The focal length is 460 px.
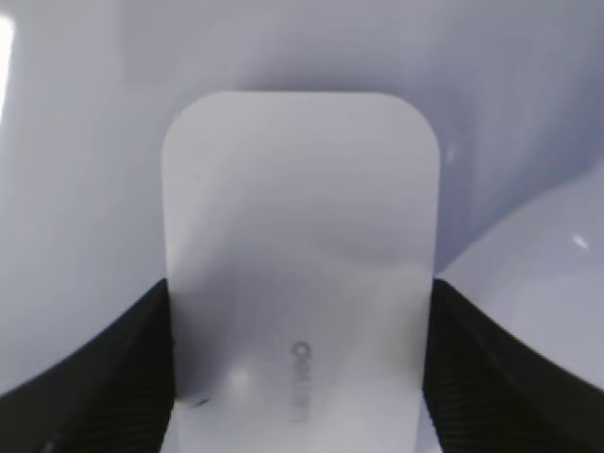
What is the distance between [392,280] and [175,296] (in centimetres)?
5.1

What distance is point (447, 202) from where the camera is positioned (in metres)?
0.128

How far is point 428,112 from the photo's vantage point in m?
0.121

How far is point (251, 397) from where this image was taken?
0.116 meters

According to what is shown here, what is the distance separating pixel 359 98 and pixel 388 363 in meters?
0.064

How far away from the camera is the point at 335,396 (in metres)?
0.117

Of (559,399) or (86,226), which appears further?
(86,226)

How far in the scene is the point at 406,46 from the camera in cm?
11.6

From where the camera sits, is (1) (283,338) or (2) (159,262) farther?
(2) (159,262)

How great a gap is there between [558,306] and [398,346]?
0.057 metres

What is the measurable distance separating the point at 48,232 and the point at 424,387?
109 millimetres

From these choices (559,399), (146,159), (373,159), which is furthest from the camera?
(146,159)

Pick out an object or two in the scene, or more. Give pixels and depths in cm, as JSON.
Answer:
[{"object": "eraser", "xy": [299, 208], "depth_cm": 10.7}]

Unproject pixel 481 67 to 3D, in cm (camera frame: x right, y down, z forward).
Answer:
(4.4, -3.6, 11.7)

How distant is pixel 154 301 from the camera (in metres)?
0.101

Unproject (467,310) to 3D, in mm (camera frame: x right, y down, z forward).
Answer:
(34, 21, 98)

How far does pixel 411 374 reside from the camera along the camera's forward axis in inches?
4.52

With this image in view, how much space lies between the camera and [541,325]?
0.458 feet
